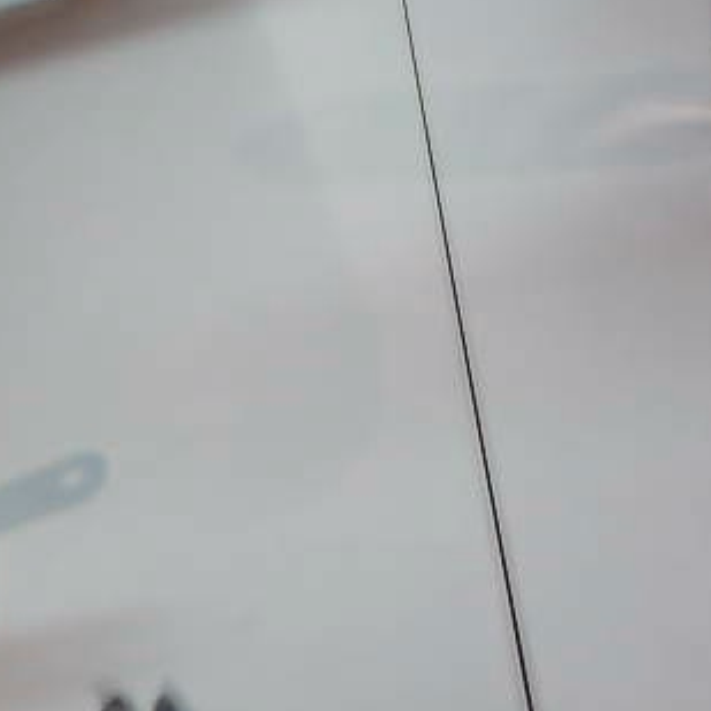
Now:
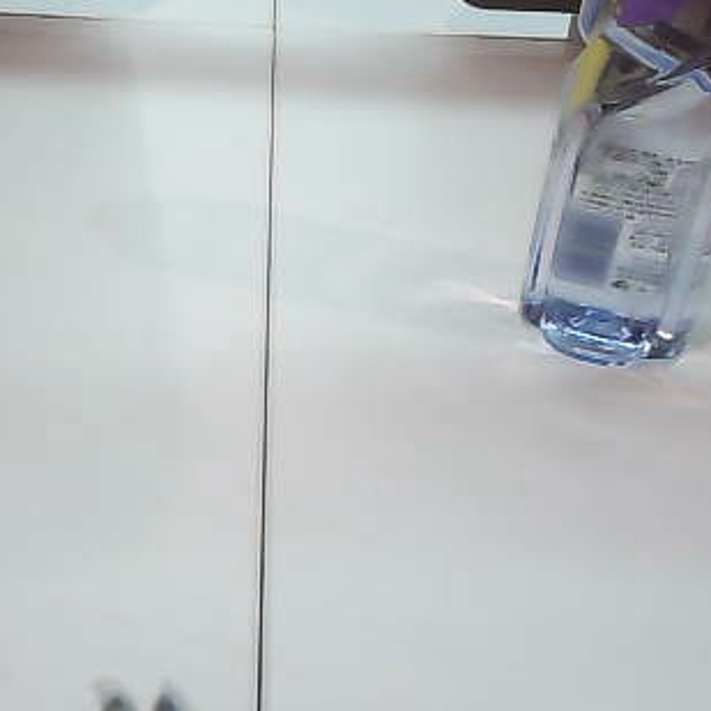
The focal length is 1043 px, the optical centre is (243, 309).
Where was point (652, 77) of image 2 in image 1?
out of view
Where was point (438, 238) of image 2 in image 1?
[610, 63]
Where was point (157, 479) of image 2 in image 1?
[358, 396]
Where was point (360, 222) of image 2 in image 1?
[519, 72]
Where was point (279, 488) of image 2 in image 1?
[488, 375]
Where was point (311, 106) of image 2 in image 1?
out of view
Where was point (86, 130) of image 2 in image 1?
[217, 65]
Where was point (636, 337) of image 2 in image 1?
out of view
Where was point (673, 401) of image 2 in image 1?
out of view
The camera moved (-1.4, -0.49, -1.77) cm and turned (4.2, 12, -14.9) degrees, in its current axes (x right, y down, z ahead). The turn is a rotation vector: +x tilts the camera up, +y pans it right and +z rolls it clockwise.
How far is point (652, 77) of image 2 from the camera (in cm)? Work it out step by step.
Same point in image 1: out of view, so can't triangulate
Estimated depth ≈ 32.7 cm
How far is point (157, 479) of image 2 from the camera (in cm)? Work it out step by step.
Same point in image 1: (358, 396)
Lens distortion: small
With the camera's turn undone = (358, 396) rotated by (-4.2, -12, 14.9) degrees = (105, 472)
Disparity in x = 105 − 157 = -52 px
Pixels from centre = 105 − 243 = -138 px
Depth = (focal length × move right − pixels from centre × move ahead) / disparity = (1043 × (-1.4) − (-138) × (-1.77)) / (-52) = (-1460.2 − 244.26) / (-52) = -1704.46 / (-52) = 32.8 cm
